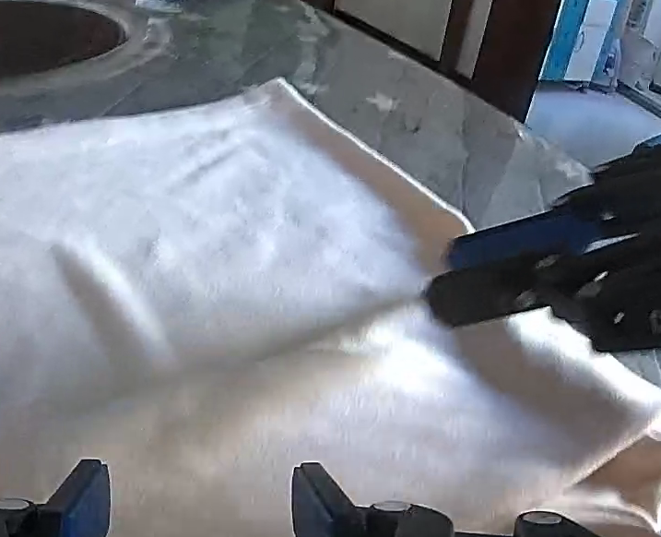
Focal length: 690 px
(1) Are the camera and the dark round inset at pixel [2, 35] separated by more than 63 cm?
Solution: no
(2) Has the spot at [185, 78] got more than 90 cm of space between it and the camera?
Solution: no
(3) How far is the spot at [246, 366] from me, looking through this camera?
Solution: about 22.8 cm
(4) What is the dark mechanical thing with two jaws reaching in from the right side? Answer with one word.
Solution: Gripper
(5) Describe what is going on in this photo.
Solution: A pale cloth is spread over a grey patterned surface, and a dark robotic gripper reaches in from the right to the cloth. The tips of another gripper show along the bottom edge. A doorway or opening at the top right shows a pale floor and some blue beyond.
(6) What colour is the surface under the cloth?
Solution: Grey
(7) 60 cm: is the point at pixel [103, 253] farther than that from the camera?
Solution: no
